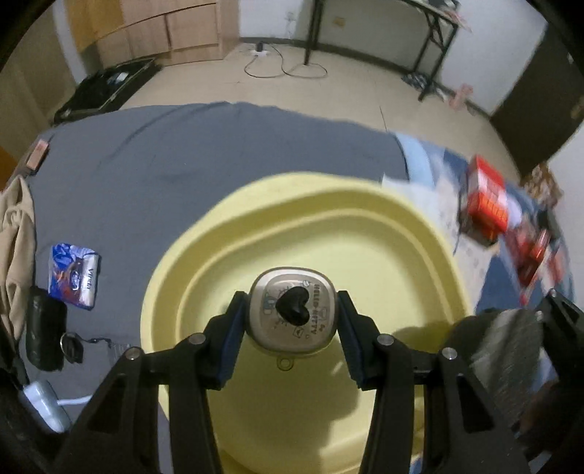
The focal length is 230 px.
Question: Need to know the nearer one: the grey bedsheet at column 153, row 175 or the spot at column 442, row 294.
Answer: the spot at column 442, row 294

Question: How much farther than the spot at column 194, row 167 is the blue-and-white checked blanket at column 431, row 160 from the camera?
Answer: approximately 3.0 centimetres

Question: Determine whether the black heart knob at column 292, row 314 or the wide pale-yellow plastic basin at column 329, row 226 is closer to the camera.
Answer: the black heart knob

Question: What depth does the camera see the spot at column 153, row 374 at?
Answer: approximately 6.0 centimetres

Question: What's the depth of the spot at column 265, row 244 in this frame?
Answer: approximately 16.0 centimetres

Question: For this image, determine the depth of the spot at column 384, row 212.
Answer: approximately 16.8 centimetres

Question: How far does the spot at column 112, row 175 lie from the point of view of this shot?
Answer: approximately 17.4 centimetres

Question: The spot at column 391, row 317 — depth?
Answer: approximately 15.9 centimetres

